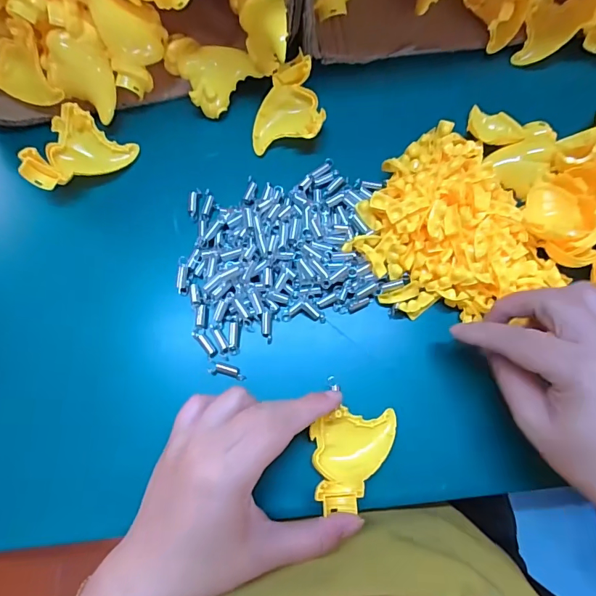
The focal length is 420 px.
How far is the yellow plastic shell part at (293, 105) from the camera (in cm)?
32.9
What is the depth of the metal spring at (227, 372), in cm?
29.9
